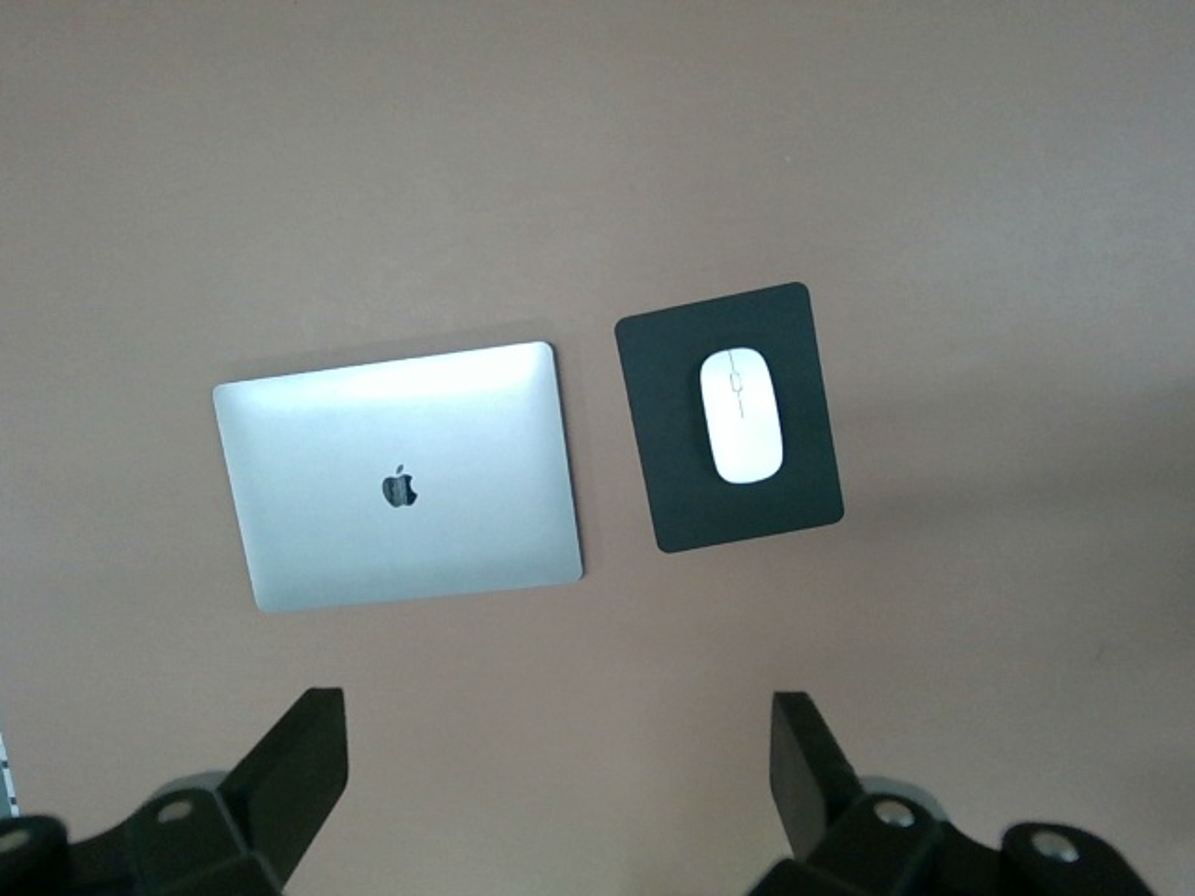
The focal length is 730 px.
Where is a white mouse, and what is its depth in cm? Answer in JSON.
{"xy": [736, 381], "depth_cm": 59.0}
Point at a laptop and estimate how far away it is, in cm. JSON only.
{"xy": [396, 480], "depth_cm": 63.8}
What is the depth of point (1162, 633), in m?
0.63
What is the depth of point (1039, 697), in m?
0.64
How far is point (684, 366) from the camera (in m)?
0.62
